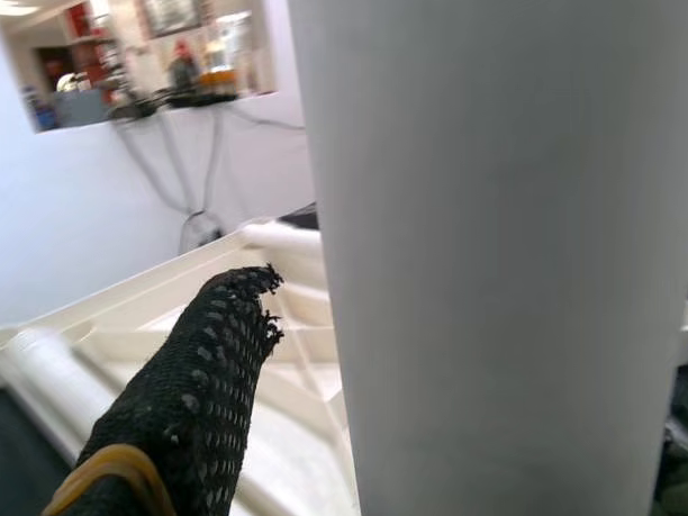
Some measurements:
The spot at (224, 447) has a depth from the camera of sixty-six millimetres.
Measured from the camera, the spot at (222, 430) is sixty-six millimetres away.
Looking at the spot at (305, 446) and the spot at (164, 396), the one further back is the spot at (305, 446).
From the lens, the spot at (247, 370) is about seventy-five millimetres away.
